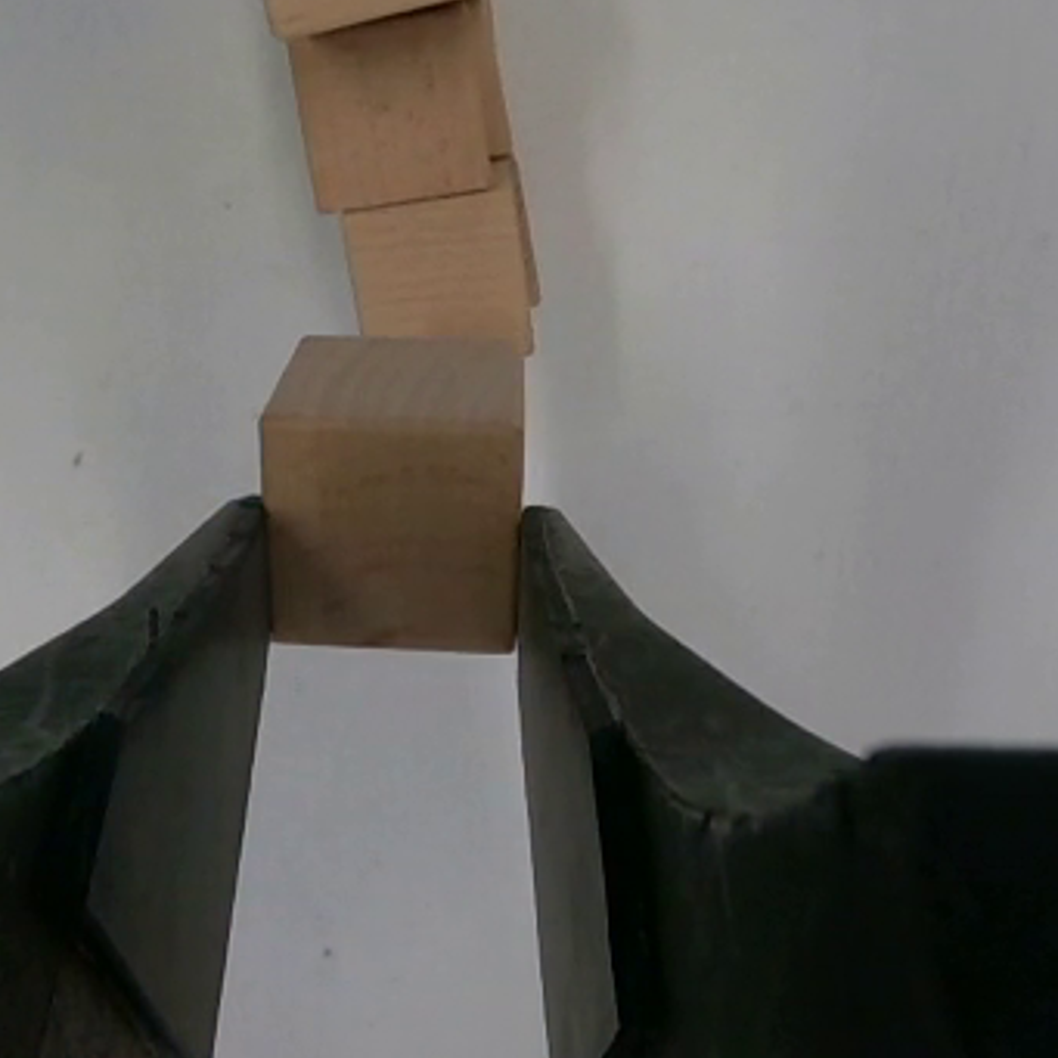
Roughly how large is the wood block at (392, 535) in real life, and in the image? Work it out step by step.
True span: about 3.9 cm
Opposite edges: (392, 339), (392, 646)
Span in pixels = 646 - 339 = 307 px
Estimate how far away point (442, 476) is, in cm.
14.3
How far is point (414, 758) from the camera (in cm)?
32.8
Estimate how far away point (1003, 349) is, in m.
0.29
